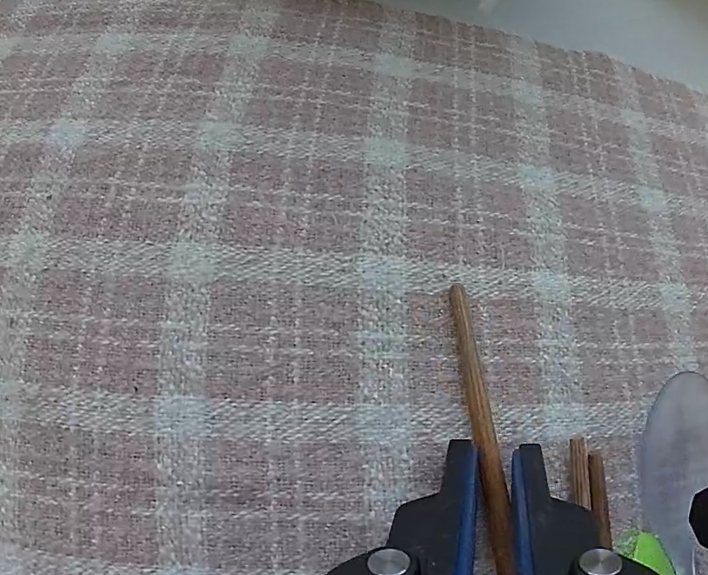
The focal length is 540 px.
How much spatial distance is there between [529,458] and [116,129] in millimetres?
142

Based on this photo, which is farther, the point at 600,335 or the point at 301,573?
the point at 600,335

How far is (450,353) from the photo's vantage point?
13.3 cm

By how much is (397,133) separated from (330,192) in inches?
1.19

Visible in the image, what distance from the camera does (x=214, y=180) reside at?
0.142m

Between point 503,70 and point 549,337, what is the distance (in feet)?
0.333

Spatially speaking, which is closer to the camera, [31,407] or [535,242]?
[31,407]

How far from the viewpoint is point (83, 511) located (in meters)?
0.105

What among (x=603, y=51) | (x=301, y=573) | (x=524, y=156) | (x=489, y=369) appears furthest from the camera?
(x=603, y=51)

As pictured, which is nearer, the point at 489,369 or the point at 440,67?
the point at 489,369

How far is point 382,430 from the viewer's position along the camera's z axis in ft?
0.404

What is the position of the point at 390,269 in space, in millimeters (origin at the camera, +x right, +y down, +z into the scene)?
(10, -5, 140)

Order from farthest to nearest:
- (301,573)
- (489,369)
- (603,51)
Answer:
(603,51) → (489,369) → (301,573)

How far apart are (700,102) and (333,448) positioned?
221 mm

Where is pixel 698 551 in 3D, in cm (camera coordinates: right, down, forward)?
(9.7, 7.9, 11.9)

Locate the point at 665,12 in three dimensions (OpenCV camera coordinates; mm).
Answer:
(163, -161, 235)

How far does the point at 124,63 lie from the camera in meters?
0.154

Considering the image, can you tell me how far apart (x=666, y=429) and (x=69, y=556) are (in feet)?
0.540

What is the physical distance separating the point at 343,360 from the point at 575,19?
189 mm

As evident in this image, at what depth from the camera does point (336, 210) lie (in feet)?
0.473

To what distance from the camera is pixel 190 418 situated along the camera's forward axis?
0.117 metres

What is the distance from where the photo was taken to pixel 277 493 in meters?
0.114

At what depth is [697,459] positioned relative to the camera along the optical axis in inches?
5.15
